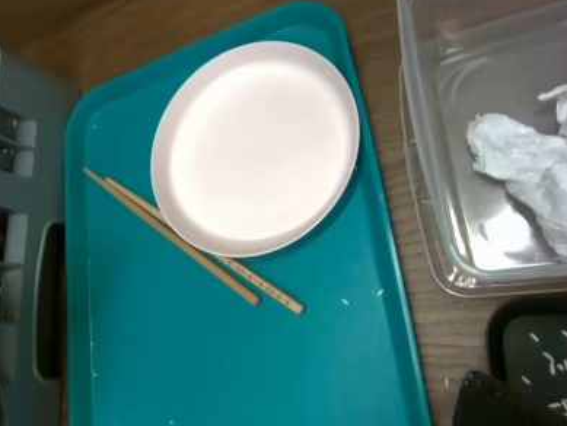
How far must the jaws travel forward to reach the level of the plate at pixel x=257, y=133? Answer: Still 33.2 cm.
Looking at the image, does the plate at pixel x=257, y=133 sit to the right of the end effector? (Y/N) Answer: Y
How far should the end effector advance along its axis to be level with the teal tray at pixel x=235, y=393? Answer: Looks like 21.1 cm.
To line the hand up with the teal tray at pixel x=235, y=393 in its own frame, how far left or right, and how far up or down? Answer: You'd move 0.6 cm to the right and 20.6 cm down.
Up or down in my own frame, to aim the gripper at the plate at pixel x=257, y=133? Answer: To aim directly at the plate at pixel x=257, y=133, the end effector must shift, in its own frame, down.
